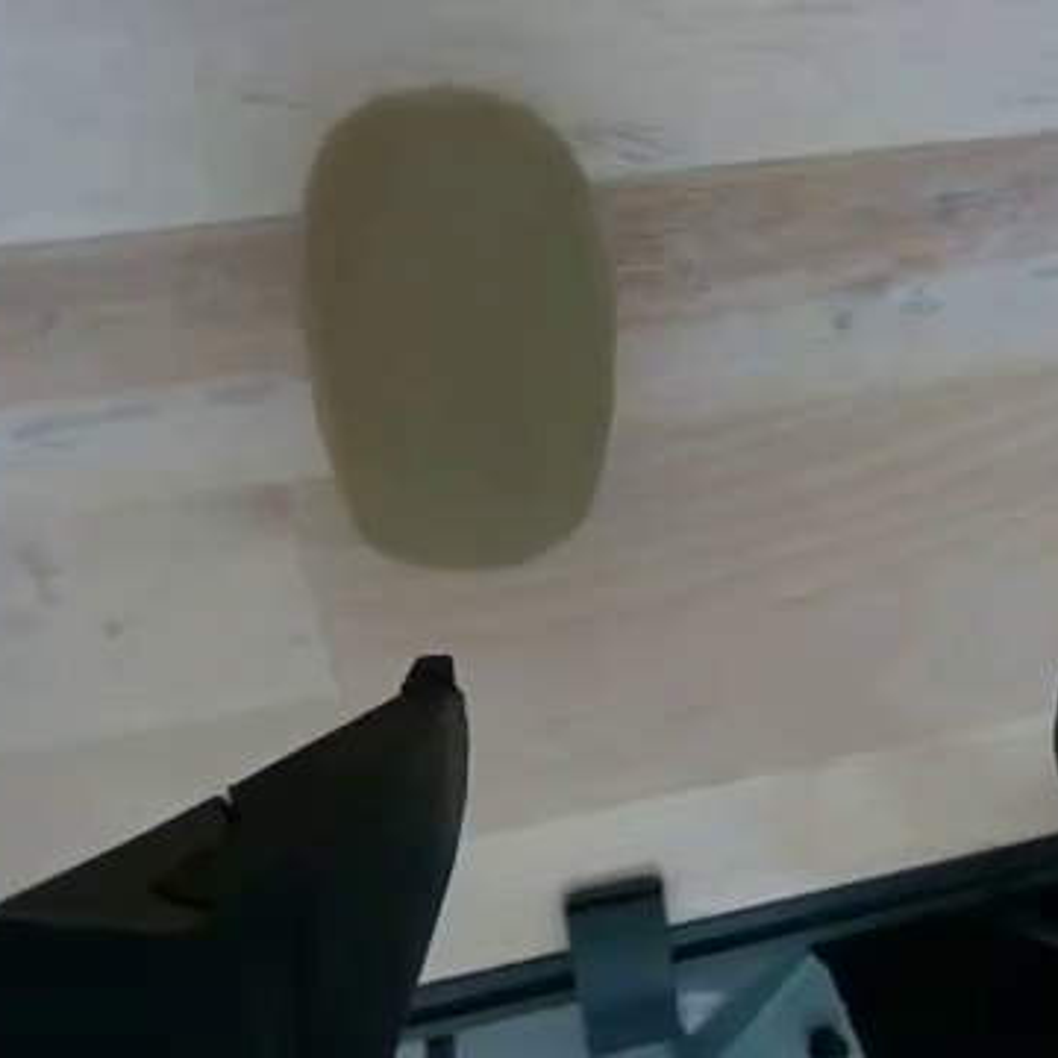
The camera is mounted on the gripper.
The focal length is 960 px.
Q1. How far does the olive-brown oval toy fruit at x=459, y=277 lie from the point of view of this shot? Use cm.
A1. 16.7cm

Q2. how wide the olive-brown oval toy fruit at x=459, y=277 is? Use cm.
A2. 5.4cm

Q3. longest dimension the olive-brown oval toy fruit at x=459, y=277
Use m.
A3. 0.087m

